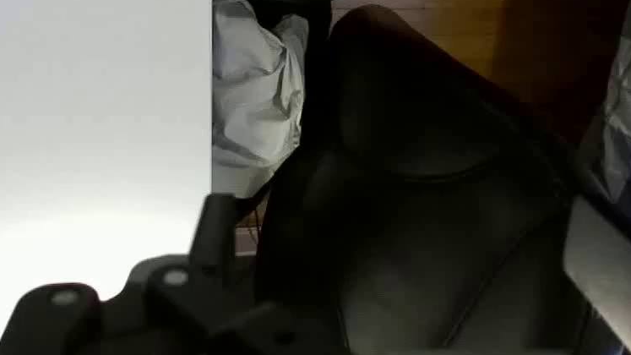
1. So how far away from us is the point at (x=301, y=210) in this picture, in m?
0.905 m
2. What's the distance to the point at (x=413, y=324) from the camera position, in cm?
69.0 cm
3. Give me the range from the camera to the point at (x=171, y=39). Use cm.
58.2 cm
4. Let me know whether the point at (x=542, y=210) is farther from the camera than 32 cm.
Yes
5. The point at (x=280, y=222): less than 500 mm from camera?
No
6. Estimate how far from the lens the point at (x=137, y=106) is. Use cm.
61.0 cm
